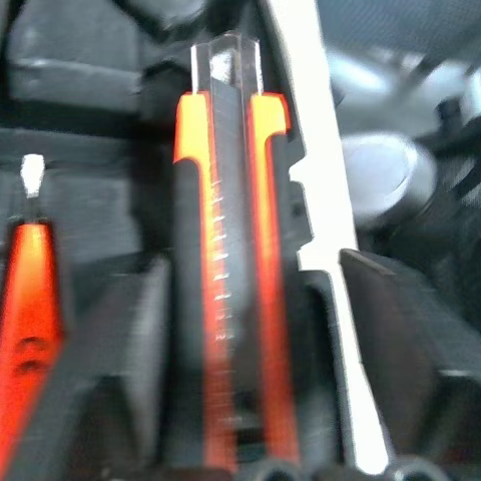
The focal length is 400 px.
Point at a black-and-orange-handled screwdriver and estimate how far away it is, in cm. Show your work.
Pixel: (30, 335)
Endpoints: (0, 316), (62, 326)
Span in pixels = √((62 − 0)² + (326 − 316)²) = 63 px
Actual span ≈ 1.4 cm
Depth = focal length × actual span / span in pixels = 400 × 1.4 / 63 = 8.9 cm
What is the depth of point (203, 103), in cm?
11.1
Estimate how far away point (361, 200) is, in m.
0.377
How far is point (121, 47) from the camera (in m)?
0.115
